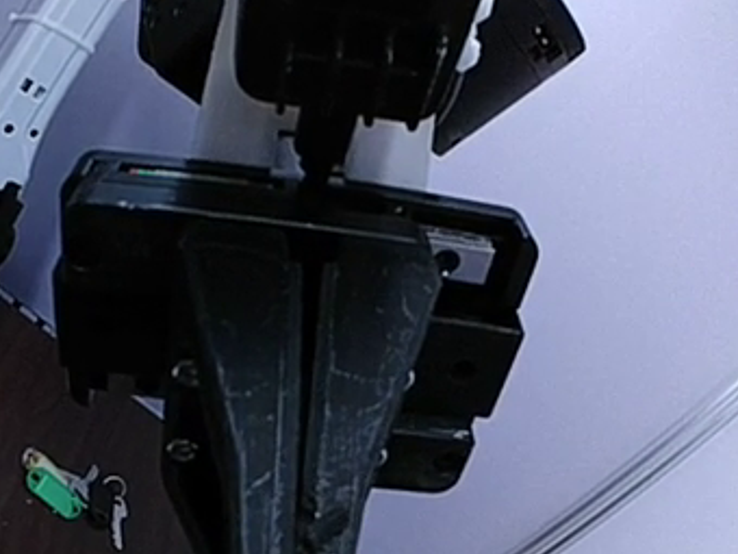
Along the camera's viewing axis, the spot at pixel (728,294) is 80 cm out.
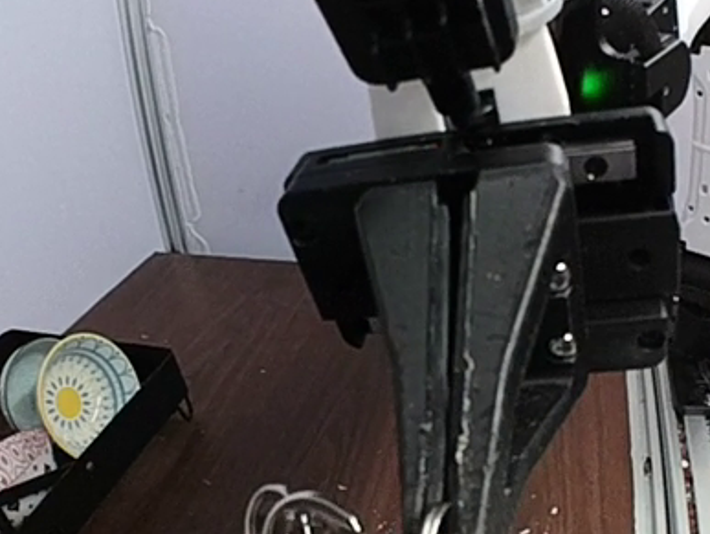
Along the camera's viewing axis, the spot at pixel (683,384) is 55 cm out.
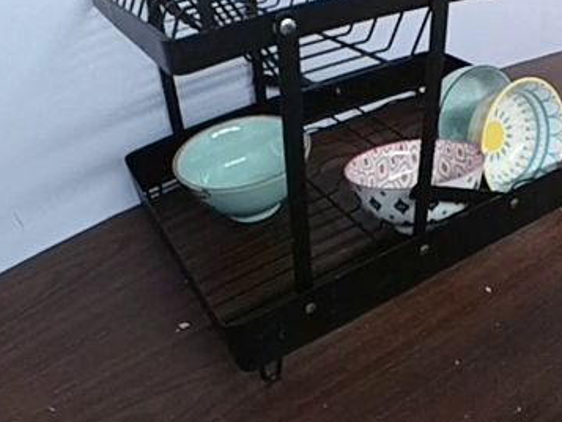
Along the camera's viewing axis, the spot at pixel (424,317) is 40 cm out.
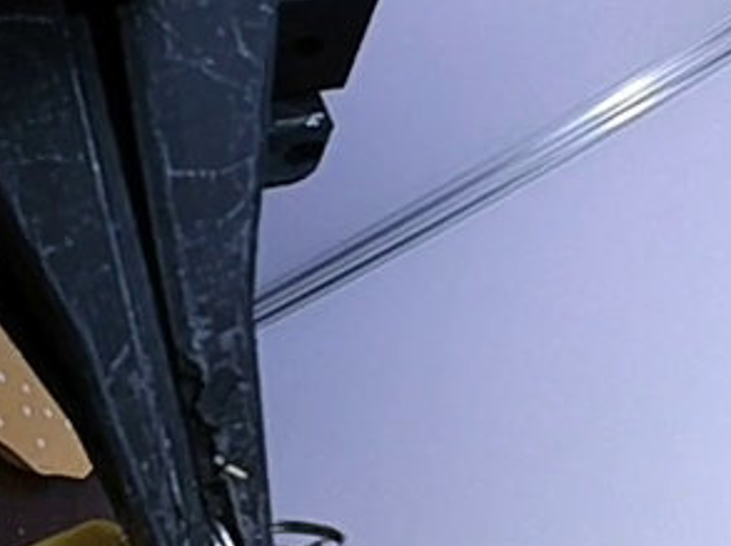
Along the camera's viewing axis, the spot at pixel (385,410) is 86 cm out.
